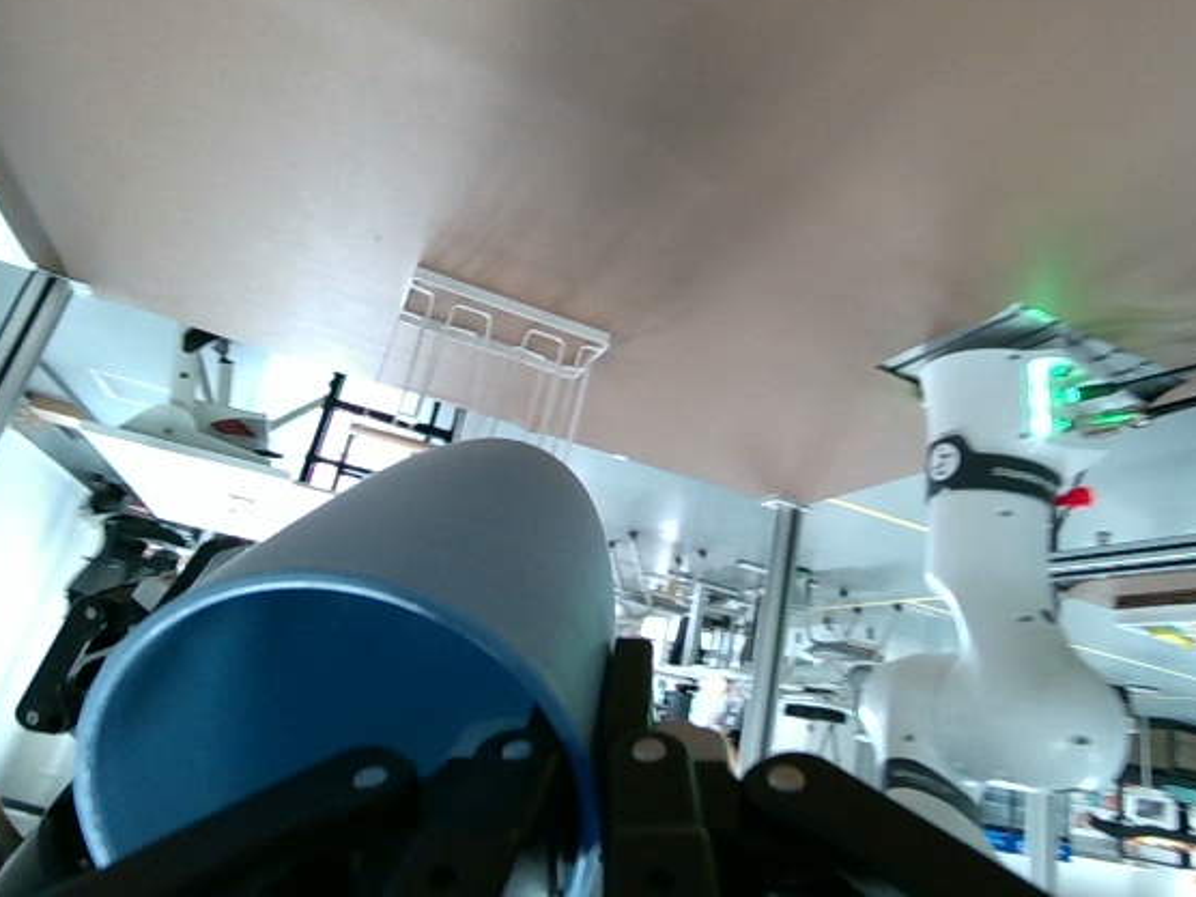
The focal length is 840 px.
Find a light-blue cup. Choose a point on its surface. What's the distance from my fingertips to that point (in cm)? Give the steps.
Where the fingertips would meet: at (608, 687), depth ≈ 16.4 cm
Light-blue cup: at (435, 605), depth ≈ 11.4 cm
Forward = object depth - fingertip depth = 11.4 - 16.4 = -5.0 cm
Right of the fingertips ≈ -2.0 cm
Down from the fingertips ≈ -2.9 cm
Total distance = sqrt(forward^2 + right^2 + down^2) = sqrt((-5.0)^2 + (-2.0)^2 + (-2.9)^2) = 6.1 cm
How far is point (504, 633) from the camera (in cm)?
11.6
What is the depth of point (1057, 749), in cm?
61.7
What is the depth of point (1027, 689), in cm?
64.0
